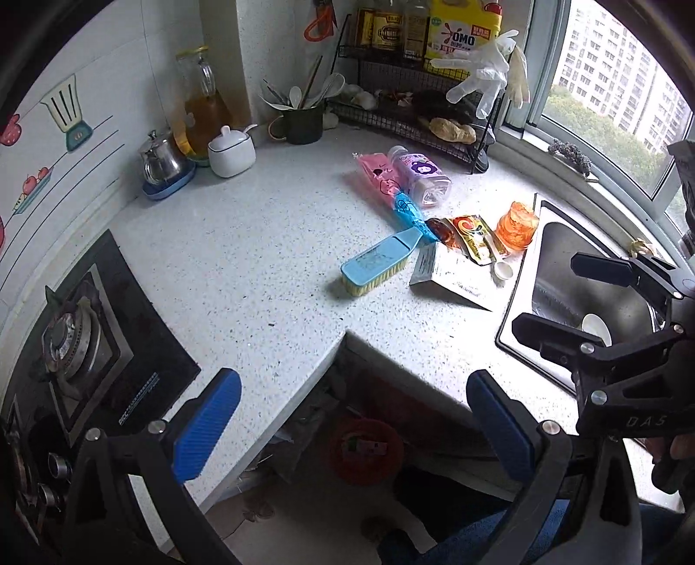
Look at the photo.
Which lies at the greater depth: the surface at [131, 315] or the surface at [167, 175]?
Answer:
The surface at [167, 175]
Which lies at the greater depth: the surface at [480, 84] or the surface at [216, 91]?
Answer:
The surface at [216, 91]
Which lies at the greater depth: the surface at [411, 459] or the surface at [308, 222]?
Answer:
The surface at [411, 459]
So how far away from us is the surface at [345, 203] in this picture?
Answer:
About 15.1 inches
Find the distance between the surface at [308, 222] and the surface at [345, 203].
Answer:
About 2.6 inches
